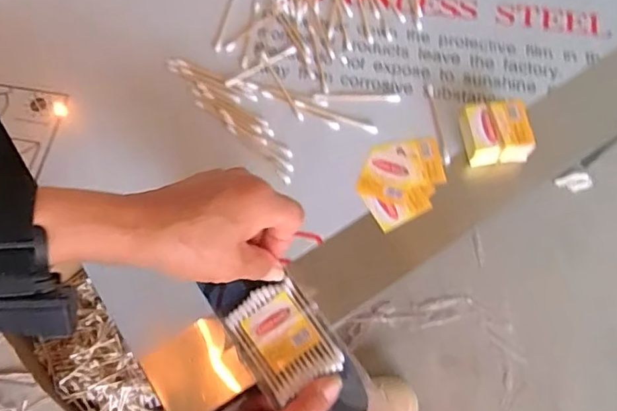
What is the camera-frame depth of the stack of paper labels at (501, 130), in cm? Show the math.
Edges: (461, 134), (534, 134)
Real span parallel to the image plane ≈ 5.7 cm
Span in pixels = 534 − 461 = 73 px
Focal length ≈ 530 px
Distance from the camera = focal length × real span / span in pixels = 530 × 5.7 / 73 = 41.4 cm
